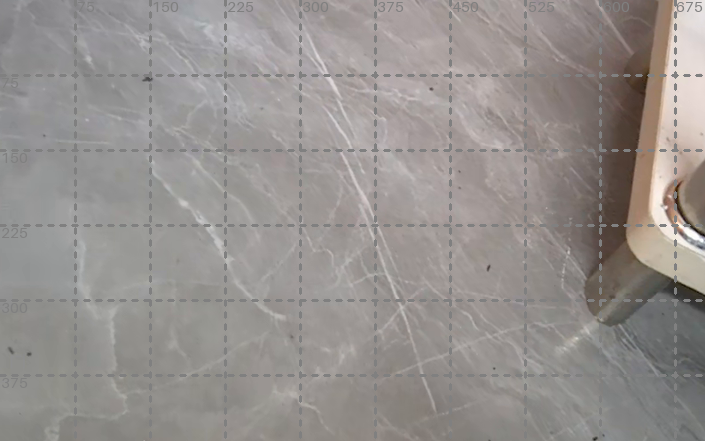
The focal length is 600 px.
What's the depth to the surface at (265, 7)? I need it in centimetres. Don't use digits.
Thirty-two centimetres.
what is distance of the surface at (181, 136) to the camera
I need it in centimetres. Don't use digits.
Twenty-seven centimetres.
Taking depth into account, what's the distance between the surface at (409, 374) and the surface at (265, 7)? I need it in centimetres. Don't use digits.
Nineteen centimetres.
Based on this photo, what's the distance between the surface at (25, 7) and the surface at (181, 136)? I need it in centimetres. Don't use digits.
Nine centimetres.
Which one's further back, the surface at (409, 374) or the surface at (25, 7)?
The surface at (25, 7).
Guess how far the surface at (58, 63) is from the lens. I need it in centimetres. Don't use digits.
Twenty-eight centimetres.
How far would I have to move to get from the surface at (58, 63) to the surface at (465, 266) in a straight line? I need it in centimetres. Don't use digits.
Nineteen centimetres.
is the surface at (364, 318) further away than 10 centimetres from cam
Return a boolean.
True
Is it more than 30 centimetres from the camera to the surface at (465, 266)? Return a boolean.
False
